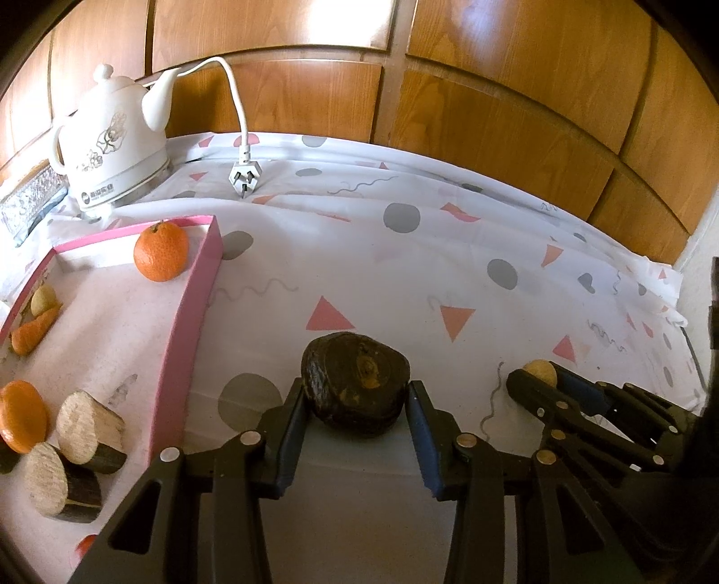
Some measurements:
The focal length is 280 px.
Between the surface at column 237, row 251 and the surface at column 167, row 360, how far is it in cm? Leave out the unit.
10.8
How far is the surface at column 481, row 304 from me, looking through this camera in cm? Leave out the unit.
18.9
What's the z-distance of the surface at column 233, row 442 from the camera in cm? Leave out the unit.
7.1
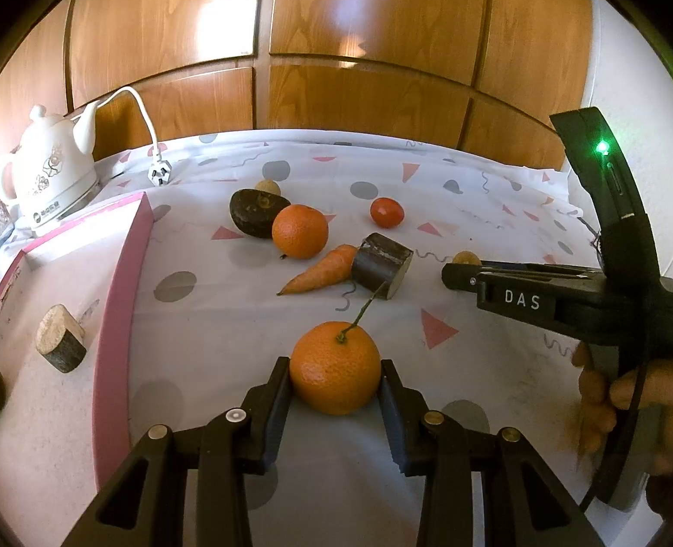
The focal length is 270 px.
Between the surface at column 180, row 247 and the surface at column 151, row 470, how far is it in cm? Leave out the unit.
17.1
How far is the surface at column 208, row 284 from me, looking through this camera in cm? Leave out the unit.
15.5
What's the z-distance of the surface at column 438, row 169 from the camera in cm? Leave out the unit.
32.5
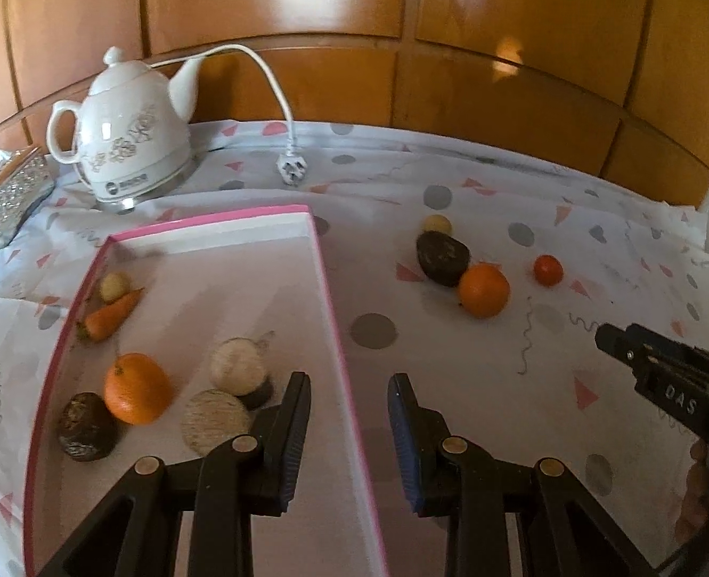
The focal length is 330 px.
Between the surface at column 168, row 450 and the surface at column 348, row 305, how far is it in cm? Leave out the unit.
15.1
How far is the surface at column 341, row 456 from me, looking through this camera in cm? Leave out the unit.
15.3
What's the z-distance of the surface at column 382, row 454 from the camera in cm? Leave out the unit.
15.7
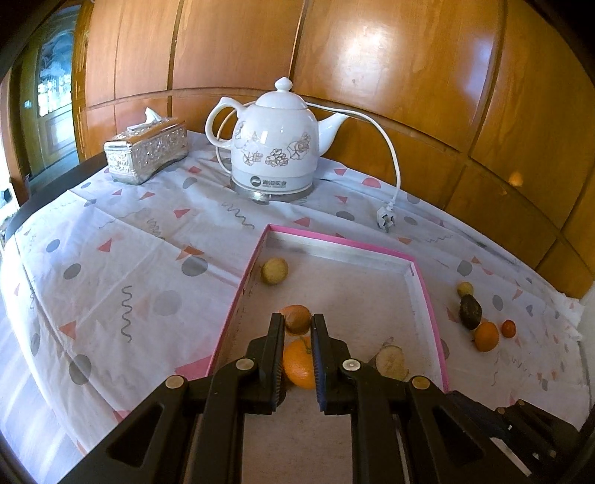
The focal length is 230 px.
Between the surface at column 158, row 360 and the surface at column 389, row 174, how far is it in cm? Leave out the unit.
49.4
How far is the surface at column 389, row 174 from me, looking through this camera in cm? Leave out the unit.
43.1
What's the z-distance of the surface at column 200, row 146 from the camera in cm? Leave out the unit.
49.0
